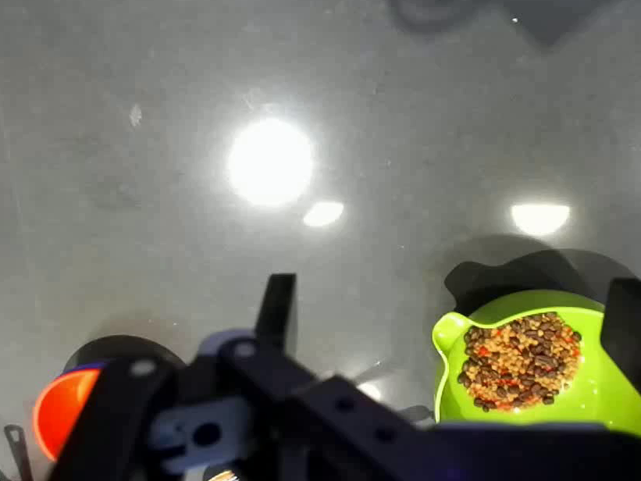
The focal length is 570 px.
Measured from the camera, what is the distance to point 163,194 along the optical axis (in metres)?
0.518

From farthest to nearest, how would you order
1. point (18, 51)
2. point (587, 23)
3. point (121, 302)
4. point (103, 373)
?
1. point (121, 302)
2. point (18, 51)
3. point (587, 23)
4. point (103, 373)

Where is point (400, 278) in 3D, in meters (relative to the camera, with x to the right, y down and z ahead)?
(0.075, 0.035, 0.529)

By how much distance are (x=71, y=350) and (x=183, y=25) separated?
33.1 cm

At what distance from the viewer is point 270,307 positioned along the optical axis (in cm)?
13.8

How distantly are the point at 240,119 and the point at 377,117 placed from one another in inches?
4.57

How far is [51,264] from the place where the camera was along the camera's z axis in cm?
54.7

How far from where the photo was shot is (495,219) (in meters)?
0.504

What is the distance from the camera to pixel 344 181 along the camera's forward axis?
0.503 meters

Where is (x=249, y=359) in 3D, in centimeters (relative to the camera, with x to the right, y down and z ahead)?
(-1.4, 2.3, 11.3)

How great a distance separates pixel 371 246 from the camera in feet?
1.710

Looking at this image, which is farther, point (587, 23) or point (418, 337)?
point (418, 337)

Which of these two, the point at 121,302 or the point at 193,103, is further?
the point at 121,302

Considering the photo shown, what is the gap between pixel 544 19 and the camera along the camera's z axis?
1.469 ft

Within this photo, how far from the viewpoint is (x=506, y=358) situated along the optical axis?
53.4cm

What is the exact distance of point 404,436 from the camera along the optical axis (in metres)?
0.084

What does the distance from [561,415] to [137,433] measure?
0.541 metres

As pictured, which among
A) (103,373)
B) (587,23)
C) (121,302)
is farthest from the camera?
(121,302)

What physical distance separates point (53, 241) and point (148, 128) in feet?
0.473

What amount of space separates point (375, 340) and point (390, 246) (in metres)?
0.098

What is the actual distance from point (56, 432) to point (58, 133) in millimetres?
284

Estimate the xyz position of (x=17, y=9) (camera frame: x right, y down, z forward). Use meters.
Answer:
(-0.243, -0.186, 0.474)

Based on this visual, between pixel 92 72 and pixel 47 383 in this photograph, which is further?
pixel 47 383
